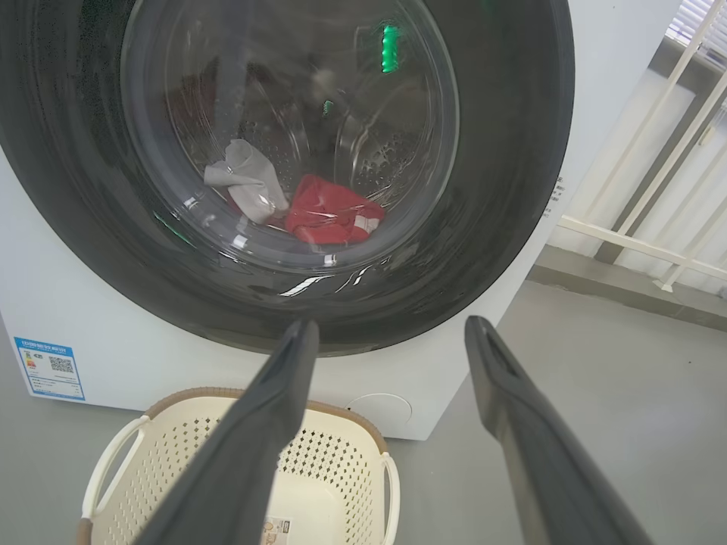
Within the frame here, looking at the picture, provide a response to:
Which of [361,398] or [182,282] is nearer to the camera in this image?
[182,282]

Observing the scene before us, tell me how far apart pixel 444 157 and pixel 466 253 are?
102 millimetres

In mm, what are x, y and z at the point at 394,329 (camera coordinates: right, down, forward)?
(36, 68, 425)

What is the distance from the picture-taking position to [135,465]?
0.42 metres

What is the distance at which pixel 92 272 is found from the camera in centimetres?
43.0

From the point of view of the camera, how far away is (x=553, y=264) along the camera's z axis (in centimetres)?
143.2

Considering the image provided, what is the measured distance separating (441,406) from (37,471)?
1.834ft

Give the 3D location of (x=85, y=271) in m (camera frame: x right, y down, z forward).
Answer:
(-0.303, -0.001, 0.429)

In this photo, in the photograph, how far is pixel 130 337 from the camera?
0.48 metres

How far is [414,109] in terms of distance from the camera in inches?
15.77

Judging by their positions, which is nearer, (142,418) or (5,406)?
(142,418)

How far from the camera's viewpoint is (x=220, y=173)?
0.47m

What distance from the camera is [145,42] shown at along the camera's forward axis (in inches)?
13.37

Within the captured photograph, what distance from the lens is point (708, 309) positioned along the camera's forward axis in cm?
149.0

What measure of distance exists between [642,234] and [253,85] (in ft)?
5.84

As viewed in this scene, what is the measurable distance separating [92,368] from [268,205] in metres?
0.32

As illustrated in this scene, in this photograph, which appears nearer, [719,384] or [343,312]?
[343,312]
